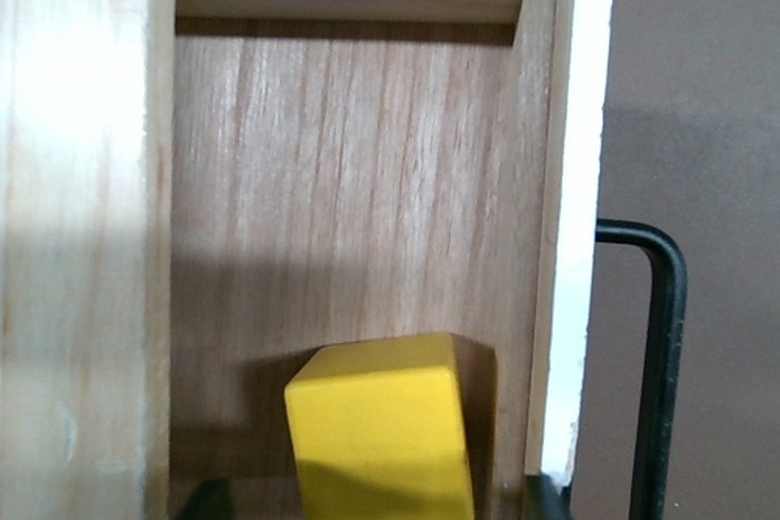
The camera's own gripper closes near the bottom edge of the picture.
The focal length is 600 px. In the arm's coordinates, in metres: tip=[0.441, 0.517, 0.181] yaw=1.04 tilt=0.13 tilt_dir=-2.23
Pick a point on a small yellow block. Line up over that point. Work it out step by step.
Small yellow block: at (373, 407)
Going straight down, the gripper lands at: (380, 488)
Error right in the picture ≈ -0.002 m
Error up in the picture ≈ 0.023 m
Picture right, in the arm's axes = (cos(yaw), sin(yaw)) = (cos(1.04), sin(1.04)) = (0.506, 0.862)
Picture up, in the arm's axes = (-sin(yaw), cos(yaw)) = (-0.862, 0.506)
Move = error right × picture right + error up × picture up = -0.002 × (0.506, 0.862) + 0.023 × (-0.862, 0.506) = (-0.021, 0.010) m
New position = tip + move = (0.441, 0.517) + (-0.021, 0.010) = (0.420, 0.527) m
Distance to move = √((-0.021)² + 0.010²) = 0.023 m
Lined up to begin with (within 0.02 m)? 0.023 ≥ 0.02, so no
